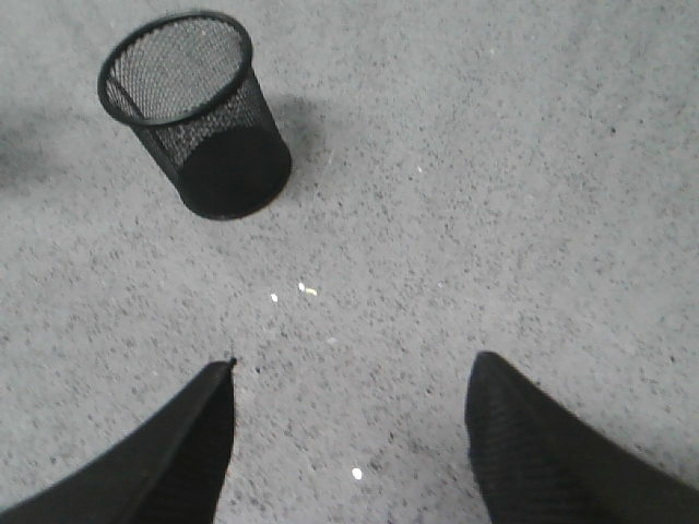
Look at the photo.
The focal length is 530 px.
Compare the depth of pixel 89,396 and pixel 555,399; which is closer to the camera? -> pixel 555,399
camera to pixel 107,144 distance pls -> 16.4 inches
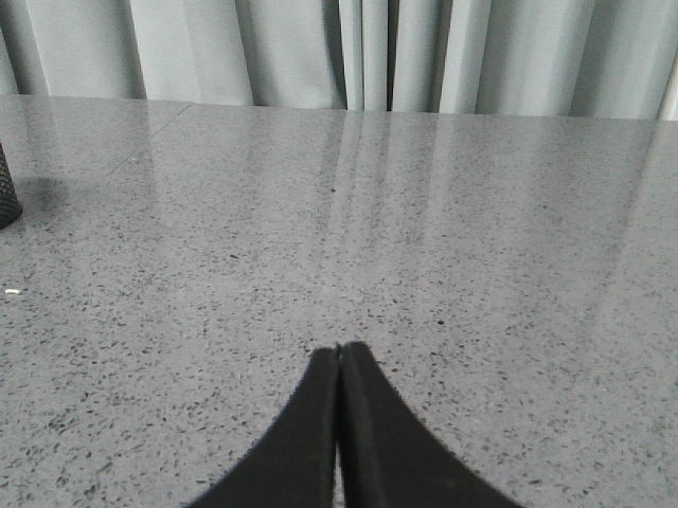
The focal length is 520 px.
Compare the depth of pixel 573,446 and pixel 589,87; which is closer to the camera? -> pixel 573,446
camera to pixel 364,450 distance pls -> 2.9 inches
